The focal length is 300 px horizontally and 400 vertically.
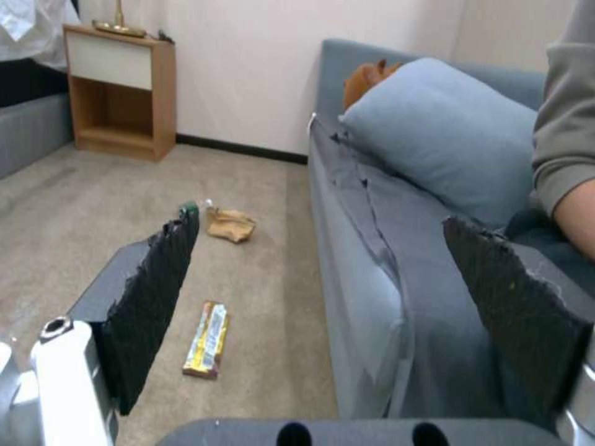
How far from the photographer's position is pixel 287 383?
0.703 meters

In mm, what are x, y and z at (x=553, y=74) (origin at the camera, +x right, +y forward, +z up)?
(463, 547, 204)

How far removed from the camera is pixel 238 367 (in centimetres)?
71.2

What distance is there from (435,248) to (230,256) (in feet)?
2.259

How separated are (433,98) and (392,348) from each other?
58.1 cm

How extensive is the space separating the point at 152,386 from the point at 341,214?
49.6 cm

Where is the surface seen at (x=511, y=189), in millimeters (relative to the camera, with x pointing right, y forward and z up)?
(502, 709, 61)

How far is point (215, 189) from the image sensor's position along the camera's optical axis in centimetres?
142.6

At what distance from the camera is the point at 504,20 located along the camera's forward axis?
4.478 ft

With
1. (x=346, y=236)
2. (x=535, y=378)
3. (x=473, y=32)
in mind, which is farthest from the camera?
(x=473, y=32)

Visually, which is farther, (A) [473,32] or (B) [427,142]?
(A) [473,32]

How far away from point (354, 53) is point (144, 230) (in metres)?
1.228

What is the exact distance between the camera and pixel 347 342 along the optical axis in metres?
0.618

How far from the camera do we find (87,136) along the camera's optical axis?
150.9 centimetres

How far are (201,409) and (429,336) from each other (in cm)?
46.1

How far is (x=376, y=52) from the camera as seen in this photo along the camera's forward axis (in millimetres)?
1611

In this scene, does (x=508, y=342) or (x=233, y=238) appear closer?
(x=508, y=342)

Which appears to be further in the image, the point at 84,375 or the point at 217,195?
the point at 217,195

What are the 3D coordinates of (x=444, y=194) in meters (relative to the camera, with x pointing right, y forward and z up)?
(0.374, 0.774, 0.057)

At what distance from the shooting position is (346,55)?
5.308ft

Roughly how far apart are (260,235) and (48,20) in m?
1.080

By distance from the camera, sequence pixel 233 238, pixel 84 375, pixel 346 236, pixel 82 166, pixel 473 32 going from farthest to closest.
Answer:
pixel 473 32, pixel 82 166, pixel 233 238, pixel 346 236, pixel 84 375

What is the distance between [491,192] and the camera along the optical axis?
71.8 cm
